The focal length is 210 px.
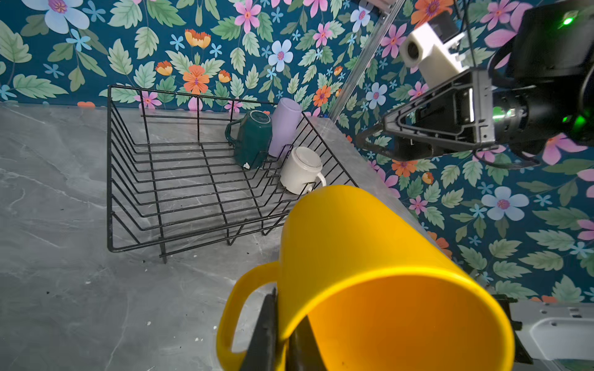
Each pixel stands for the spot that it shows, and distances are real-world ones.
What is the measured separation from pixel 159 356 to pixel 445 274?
1.176ft

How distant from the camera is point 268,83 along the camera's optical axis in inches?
27.86

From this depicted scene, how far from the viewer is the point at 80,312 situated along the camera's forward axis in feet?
0.907

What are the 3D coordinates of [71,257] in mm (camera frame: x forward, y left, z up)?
(309, 320, -96)

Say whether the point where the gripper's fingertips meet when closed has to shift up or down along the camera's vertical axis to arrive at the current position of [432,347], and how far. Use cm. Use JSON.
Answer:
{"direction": "down", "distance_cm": 1.8}

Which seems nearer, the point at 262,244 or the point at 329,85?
the point at 262,244

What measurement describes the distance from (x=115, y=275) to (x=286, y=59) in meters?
0.687

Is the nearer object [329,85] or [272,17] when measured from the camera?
[272,17]

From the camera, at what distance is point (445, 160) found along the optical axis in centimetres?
64.8

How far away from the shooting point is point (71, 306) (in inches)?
10.89

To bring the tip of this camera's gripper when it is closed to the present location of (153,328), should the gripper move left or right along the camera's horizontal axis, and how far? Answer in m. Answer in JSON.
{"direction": "left", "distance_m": 0.185}

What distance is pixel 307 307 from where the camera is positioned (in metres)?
0.066

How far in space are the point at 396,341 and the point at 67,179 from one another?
21.00 inches

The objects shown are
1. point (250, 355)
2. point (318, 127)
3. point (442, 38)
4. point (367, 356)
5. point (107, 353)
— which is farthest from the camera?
point (318, 127)

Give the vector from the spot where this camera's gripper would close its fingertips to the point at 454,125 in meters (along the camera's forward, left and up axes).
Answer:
(0.100, -0.160, 0.106)

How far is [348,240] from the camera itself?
78 millimetres

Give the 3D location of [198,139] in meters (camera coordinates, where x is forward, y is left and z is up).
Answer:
(0.539, 0.225, 0.117)

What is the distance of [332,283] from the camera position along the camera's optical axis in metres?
0.064

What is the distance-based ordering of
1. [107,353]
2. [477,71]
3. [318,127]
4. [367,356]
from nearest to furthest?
[367,356]
[477,71]
[107,353]
[318,127]

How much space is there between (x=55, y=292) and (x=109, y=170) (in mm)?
171

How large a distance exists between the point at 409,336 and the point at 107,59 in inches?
27.16

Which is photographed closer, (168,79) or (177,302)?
(177,302)

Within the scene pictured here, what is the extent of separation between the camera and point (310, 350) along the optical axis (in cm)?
6.2

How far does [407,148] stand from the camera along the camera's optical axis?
0.289m

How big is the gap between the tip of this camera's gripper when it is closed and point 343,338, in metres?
0.051

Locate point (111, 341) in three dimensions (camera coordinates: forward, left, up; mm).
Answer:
(270, 226, -188)

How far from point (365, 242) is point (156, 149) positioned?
534 millimetres
